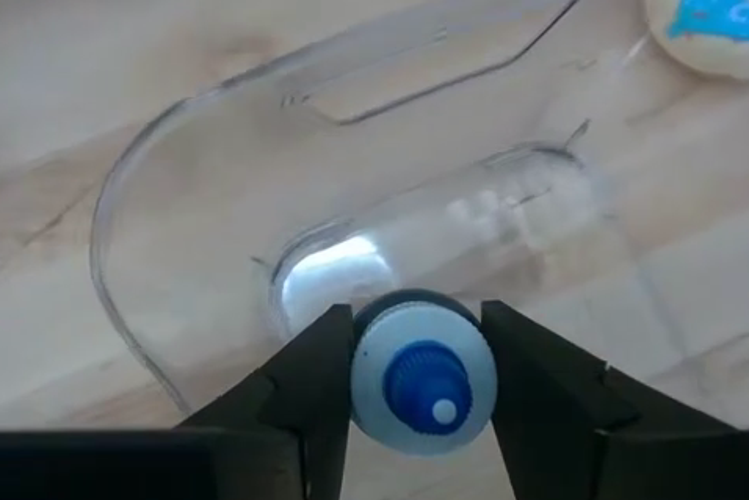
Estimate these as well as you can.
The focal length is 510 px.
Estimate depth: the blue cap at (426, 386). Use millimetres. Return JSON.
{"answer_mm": 79}

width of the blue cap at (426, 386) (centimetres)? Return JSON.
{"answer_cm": 1.4}

